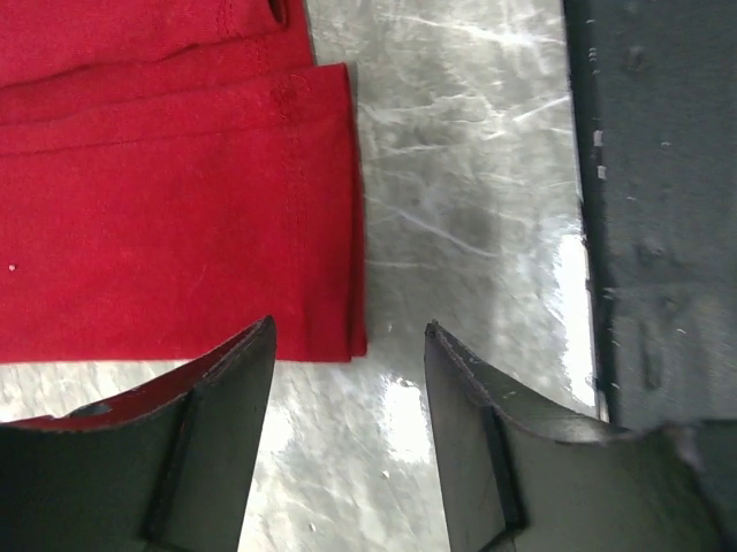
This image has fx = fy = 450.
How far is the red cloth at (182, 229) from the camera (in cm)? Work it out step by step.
Physical size: about 12.4 cm
Opposite edges: (182, 52), (183, 357)
Size in pixels = sqrt((183 - 182)^2 + (357 - 52)^2) = 305 px
Distance from the camera = focal length * physical size / size in pixels = 450 * 12.4 / 305 = 18.3 cm
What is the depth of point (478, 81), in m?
0.153
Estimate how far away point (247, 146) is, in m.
0.173
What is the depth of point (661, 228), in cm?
14.4
